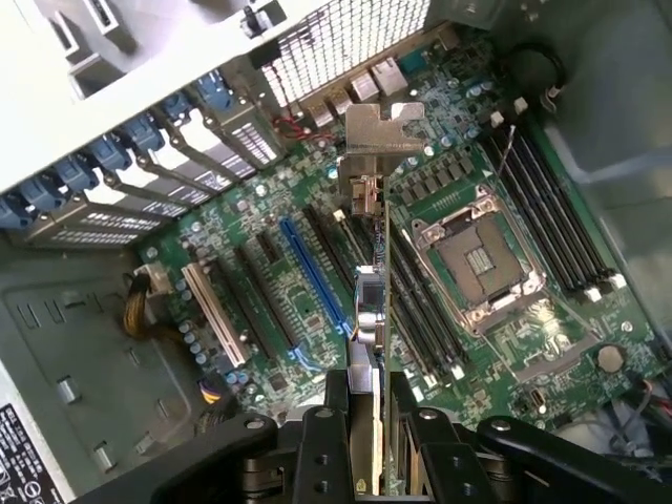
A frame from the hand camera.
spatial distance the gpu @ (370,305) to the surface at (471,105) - 23.3 cm
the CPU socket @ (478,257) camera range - 31.4 cm
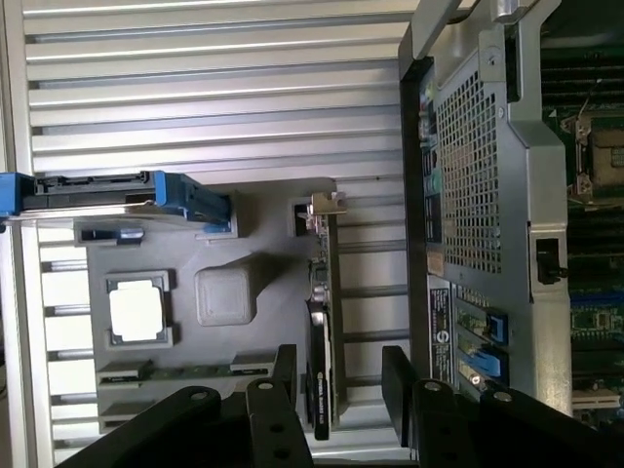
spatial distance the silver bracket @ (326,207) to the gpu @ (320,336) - 9.5 cm
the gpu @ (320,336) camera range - 25.7 cm
